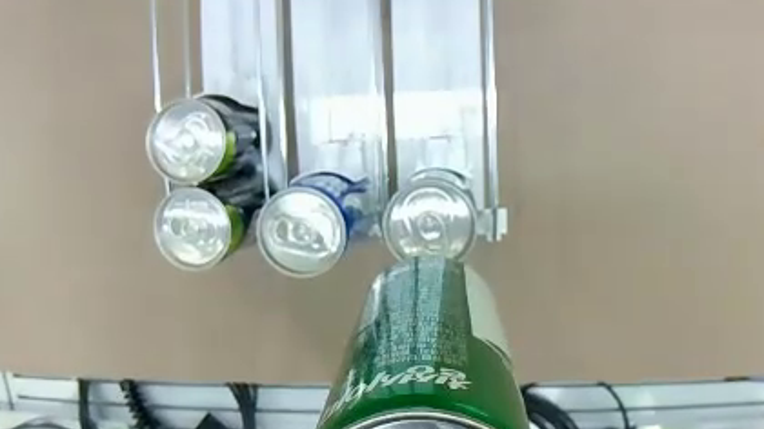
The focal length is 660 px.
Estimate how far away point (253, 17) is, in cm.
45.9
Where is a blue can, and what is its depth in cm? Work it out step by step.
Location: (310, 220)
Endpoints: (278, 190), (347, 244)
Apparent size = √((347 − 278)² + (244 − 190)²) = 88 px
True size ≈ 4.9 cm
Distance = focal length × true size ÷ apparent size = 660 × 4.9 ÷ 88 = 36.8 cm
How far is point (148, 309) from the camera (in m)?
0.531
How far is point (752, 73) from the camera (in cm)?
46.0
